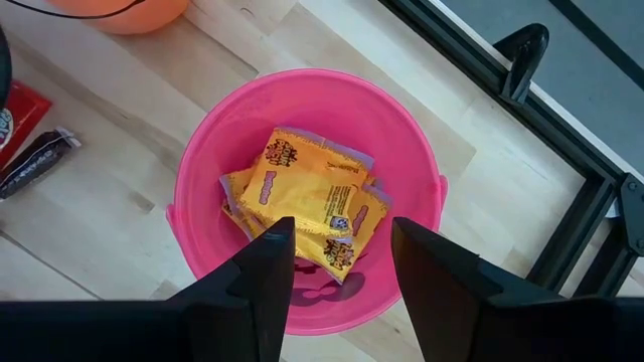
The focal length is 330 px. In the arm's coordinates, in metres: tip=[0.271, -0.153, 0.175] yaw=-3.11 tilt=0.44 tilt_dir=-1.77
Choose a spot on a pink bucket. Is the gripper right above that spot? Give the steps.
Pink bucket: at (210, 191)
Spot straight below the gripper: (317, 216)
Error right in the picture ≈ -0.072 m
Error up in the picture ≈ 0.016 m
Picture right, in the arm's axes = (cos(yaw), sin(yaw)) = (cos(-3.11), sin(-3.11)) = (-1.000, -0.032)
Picture up, in the arm's axes = (-sin(yaw), cos(yaw)) = (0.032, -1.000)
Move = error right × picture right + error up × picture up = -0.072 × (-1.000, -0.032) + 0.016 × (0.032, -1.000) = (0.073, -0.014) m
New position = tip + move = (0.271, -0.153) + (0.073, -0.014) = (0.344, -0.167) m
Distance to move = √(0.073² + (-0.014)²) = 0.074 m
Lined up (within 0.02 m)? 0.074 ≥ 0.02, so no
